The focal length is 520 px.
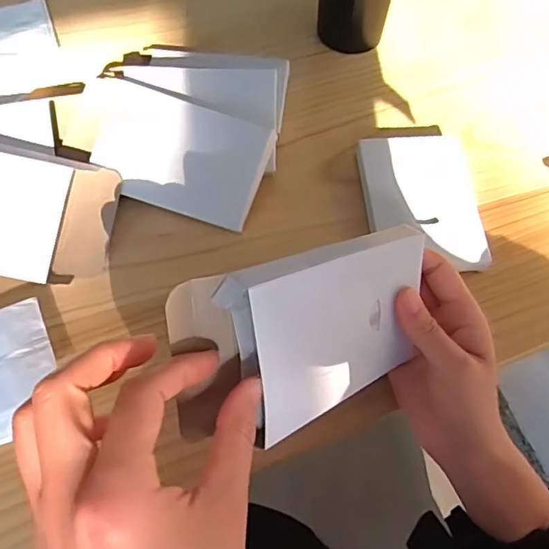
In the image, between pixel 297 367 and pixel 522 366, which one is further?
pixel 522 366

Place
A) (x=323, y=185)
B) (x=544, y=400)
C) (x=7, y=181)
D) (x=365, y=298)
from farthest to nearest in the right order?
(x=544, y=400), (x=323, y=185), (x=7, y=181), (x=365, y=298)

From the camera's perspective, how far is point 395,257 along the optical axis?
0.952ft

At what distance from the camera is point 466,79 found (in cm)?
49.8

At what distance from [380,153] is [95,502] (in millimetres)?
343

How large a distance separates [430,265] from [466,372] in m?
0.07

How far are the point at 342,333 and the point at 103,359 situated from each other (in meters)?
0.12

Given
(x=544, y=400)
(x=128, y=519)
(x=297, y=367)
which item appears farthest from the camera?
(x=544, y=400)

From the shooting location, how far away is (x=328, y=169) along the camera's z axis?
454mm

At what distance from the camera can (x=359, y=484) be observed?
2.525 ft

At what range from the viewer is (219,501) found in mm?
211

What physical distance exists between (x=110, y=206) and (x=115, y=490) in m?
0.26

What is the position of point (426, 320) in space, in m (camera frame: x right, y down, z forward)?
(0.090, 0.027, 0.303)

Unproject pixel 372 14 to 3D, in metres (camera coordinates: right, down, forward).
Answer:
(0.096, -0.252, 0.491)

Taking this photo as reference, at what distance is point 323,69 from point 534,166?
0.22m

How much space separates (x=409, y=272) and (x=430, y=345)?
0.04 meters

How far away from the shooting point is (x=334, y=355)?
0.28m

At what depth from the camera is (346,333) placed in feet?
0.93

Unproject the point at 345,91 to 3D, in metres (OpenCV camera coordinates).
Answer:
(0.069, -0.177, 0.495)

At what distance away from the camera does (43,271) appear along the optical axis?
38.9 cm

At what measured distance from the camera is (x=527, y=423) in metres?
0.85

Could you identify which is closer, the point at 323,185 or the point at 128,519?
the point at 128,519

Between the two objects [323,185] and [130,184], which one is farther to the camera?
[323,185]
